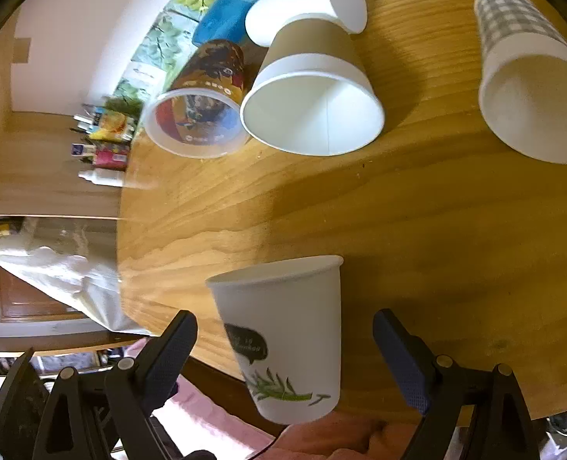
closest between the surface at (467,237) and the surface at (361,251): surface at (467,237)
distance the surface at (353,169) to the surface at (234,333) (millimetres): 112
camera depth of the surface at (234,333) (millimetres): 99
the surface at (353,169) to the surface at (432,356) depth separation (millimetres): 69
Distance (the surface at (271,248), the surface at (241,310)) (millimetres): 86
